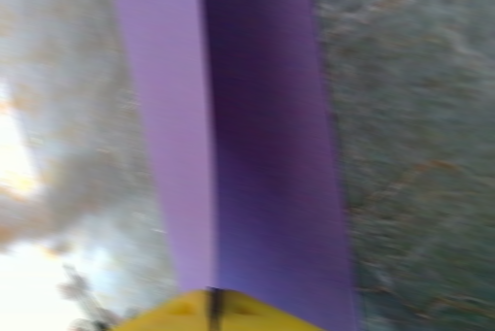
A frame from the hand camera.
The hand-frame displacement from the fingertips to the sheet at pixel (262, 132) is 11 mm right, 39 mm up and 20 mm forward.
